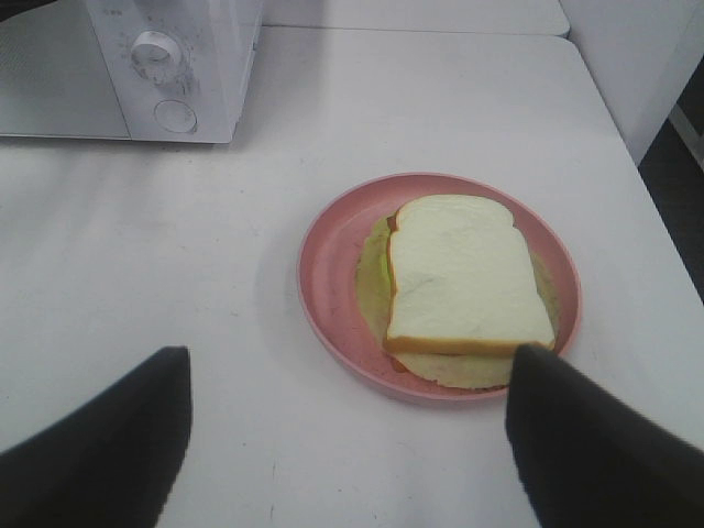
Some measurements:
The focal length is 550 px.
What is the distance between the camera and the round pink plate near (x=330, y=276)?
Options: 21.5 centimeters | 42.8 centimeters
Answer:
42.8 centimeters
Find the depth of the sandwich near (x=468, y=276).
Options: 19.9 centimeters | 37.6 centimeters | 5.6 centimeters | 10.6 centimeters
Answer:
37.6 centimeters
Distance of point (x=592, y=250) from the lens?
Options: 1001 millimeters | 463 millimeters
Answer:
463 millimeters
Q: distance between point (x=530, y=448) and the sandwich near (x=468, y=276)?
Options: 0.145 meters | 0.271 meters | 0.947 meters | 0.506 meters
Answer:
0.271 meters
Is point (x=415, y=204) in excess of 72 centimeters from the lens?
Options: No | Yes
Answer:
No
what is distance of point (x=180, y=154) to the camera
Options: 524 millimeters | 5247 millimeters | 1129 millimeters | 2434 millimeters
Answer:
524 millimeters
